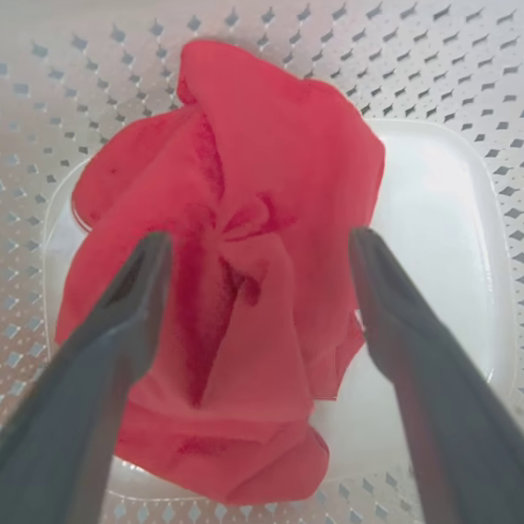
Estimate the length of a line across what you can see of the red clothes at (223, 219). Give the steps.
True span ≈ 16.4 cm
Edge pixels: (190, 490), (244, 50)
Apparent span = √((244 − 190)² + (490 − 50)²) = 443 px
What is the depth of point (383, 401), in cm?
25.6
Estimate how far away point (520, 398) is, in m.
0.255
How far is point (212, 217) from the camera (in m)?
0.153
